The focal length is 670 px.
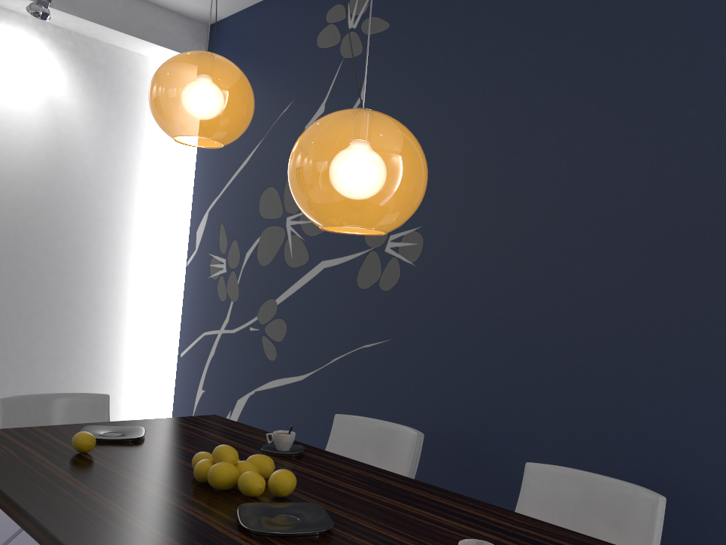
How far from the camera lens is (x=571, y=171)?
296 cm

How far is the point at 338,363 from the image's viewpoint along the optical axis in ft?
12.9

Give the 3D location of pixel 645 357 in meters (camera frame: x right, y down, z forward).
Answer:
(1.12, 0.34, 2.65)

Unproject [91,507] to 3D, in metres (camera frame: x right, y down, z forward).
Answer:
(-0.68, 0.59, 1.67)

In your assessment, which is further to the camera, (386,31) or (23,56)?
(23,56)

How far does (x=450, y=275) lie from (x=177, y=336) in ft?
9.95

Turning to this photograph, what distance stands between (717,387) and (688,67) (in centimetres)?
125

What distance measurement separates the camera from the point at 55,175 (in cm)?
490

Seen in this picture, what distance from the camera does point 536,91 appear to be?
3.13 m

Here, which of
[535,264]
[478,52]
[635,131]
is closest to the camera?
[635,131]

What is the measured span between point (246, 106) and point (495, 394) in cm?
176

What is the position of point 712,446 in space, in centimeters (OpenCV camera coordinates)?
(128, 64, 245)

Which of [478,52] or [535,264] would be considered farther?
[478,52]

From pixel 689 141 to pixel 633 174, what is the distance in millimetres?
241

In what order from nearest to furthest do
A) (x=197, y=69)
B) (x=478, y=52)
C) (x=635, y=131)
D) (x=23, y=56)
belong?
(x=197, y=69)
(x=635, y=131)
(x=478, y=52)
(x=23, y=56)

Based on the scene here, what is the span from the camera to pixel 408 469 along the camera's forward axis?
114 inches

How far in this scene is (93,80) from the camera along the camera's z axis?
5.08 m

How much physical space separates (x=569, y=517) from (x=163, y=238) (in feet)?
13.4

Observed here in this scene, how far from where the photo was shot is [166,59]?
17.7 ft

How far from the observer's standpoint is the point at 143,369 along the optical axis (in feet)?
17.7

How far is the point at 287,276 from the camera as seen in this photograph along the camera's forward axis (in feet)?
14.3

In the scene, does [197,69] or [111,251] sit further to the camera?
[111,251]

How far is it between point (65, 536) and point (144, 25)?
444 centimetres
